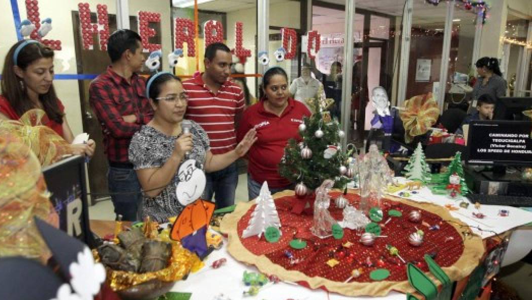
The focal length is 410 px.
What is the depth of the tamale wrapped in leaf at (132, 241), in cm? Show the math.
Edges: (118, 234), (140, 256)
Real size ~ 8.6 cm
Apparent size = sqrt((140 - 118)**2 + (256 - 234)**2) = 31 px
Distance from the camera = focal length * real size / apparent size = 410 * 8.6 / 31 = 113.7 cm
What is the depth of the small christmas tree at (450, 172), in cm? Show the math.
Edges: (461, 152), (461, 193)
Real size ~ 26.2 cm
Apparent size = 193 - 152 = 41 px
Distance from the camera = focal length * real size / apparent size = 410 * 26.2 / 41 = 262.0 cm
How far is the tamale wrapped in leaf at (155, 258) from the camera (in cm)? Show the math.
Edges: (155, 240), (155, 271)
Real size ~ 8.3 cm
Apparent size = 271 - 240 = 31 px
Distance from the camera = focal length * real size / apparent size = 410 * 8.3 / 31 = 109.8 cm
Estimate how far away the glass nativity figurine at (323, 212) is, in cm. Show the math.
Edges: (327, 179), (321, 238)
Real size ~ 25.4 cm
Apparent size = sqrt((327 - 321)**2 + (238 - 179)**2) = 59 px
Distance from the camera = focal length * real size / apparent size = 410 * 25.4 / 59 = 176.5 cm
